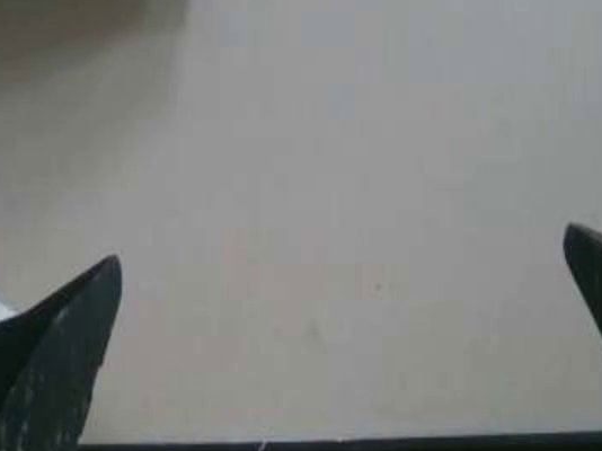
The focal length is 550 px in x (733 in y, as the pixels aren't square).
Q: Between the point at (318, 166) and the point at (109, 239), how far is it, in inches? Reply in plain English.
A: I'd say 7.6 inches.
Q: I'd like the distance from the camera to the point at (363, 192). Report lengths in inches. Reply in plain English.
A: It's roughly 19.0 inches from the lens.
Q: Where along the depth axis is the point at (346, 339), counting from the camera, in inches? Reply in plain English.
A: 21.2 inches from the camera.
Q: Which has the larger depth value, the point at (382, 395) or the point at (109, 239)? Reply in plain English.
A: The point at (382, 395) is further away.
